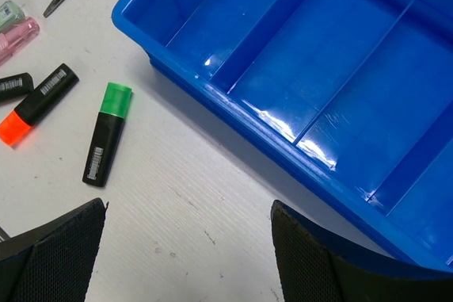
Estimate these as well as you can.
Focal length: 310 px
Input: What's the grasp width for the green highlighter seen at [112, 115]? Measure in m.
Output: Close to 0.027 m.
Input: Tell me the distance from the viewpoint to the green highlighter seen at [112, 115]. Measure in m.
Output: It's roughly 0.308 m from the lens.
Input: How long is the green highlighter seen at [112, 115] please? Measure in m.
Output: 0.104 m or so.
